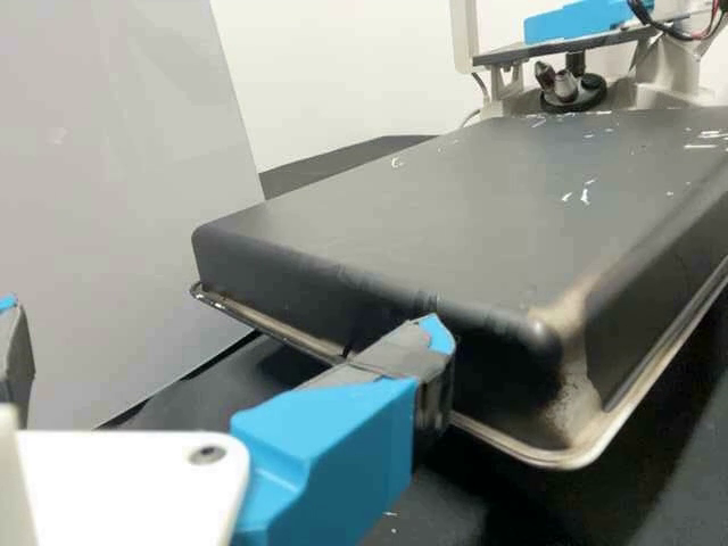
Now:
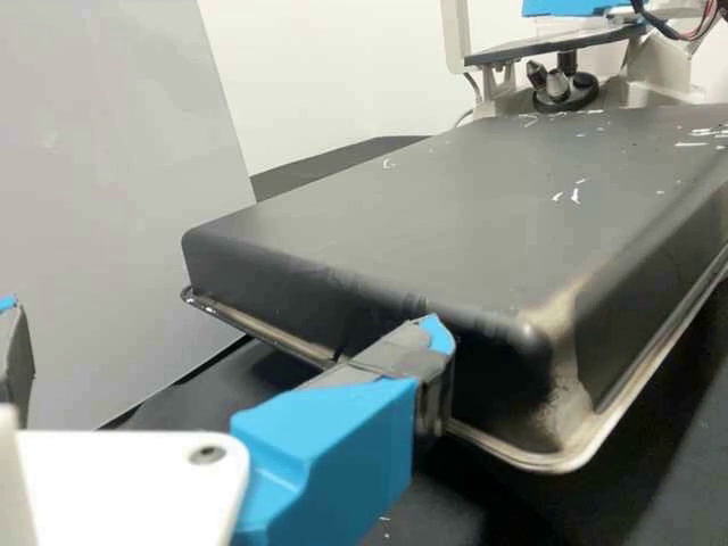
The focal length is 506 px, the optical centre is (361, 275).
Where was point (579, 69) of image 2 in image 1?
[587, 70]
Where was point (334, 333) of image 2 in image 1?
[342, 330]
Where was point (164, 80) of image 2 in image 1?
[175, 78]
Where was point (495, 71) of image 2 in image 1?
[503, 71]
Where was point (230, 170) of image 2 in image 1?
[238, 167]
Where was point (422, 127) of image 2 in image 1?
[430, 127]
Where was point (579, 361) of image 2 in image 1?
[589, 359]
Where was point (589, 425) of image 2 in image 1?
[598, 423]
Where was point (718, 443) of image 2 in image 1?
[724, 443]
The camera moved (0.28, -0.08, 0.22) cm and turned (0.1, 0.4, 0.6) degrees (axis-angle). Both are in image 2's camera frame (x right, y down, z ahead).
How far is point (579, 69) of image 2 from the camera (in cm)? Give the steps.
Match in image 1: (587, 70)
Lens distortion: small
With the camera's turn undone = (587, 70) rotated by (-0.1, -0.4, -0.6) degrees = (580, 69)
Shift in x = 580 − 579 = 1 px, too small to triangulate
Depth by eye ≈ 62.8 cm
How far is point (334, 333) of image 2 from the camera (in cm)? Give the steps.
Match in image 1: (342, 330)
Lens distortion: small
With the camera's turn undone = (342, 330) rotated by (-0.1, -0.4, -0.6) degrees = (339, 331)
Shift in x = 339 − 334 = 5 px, too small to triangulate
Depth by eye ≈ 23.5 cm
